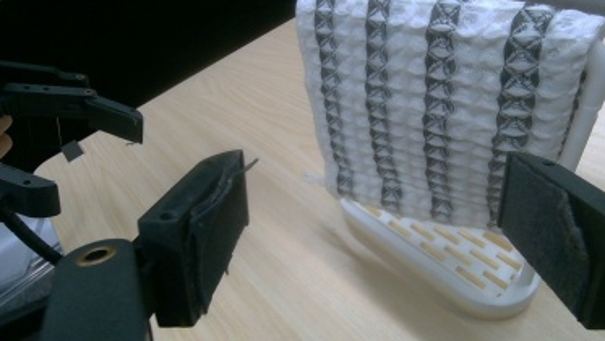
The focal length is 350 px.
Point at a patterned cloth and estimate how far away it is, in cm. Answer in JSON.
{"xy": [445, 70], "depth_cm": 15.1}
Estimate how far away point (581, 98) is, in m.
0.129
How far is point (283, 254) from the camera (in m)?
0.299
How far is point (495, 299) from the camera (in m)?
0.217
